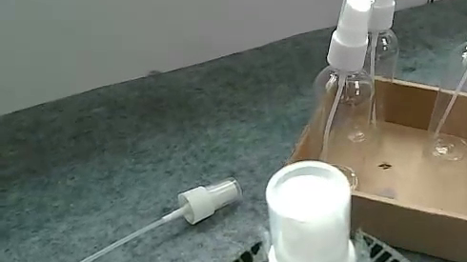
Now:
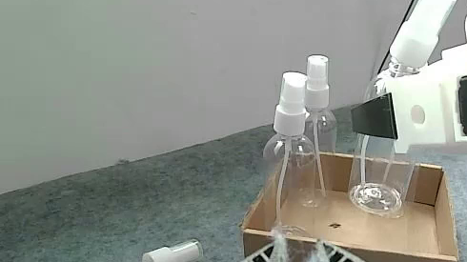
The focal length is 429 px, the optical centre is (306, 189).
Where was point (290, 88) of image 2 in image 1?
[351, 11]
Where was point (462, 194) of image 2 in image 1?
out of view
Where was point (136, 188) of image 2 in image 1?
[170, 107]
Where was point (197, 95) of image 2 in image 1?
out of view
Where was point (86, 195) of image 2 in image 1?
[117, 113]
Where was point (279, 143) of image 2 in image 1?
[333, 78]
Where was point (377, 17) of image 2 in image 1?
out of view
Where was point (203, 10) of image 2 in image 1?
out of view
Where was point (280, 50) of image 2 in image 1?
out of view
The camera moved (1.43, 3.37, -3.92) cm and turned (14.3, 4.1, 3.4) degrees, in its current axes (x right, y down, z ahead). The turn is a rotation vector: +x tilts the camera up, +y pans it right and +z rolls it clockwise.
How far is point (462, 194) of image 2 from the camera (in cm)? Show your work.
Same point in image 1: out of view, so can't triangulate
Estimated depth ~ 45.7 cm
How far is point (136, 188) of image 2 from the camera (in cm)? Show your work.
Same point in image 1: (170, 107)
Lens distortion: small
Without the rotation = (170, 107) rotated by (-14.3, -4.1, -3.4) degrees = (136, 224)
Parallax in y = 224 - 188 = 36 px
Pixels from centre = 224 - 189 = 35 px
Depth = (focal length * move down - pixels from centre * move ahead) / parallax = (429 * 3.37 - 35 * (-3.92)) / 36 = (1445.73 - (-137.2)) / 36 = 1582.93 / 36 = 44.0 cm
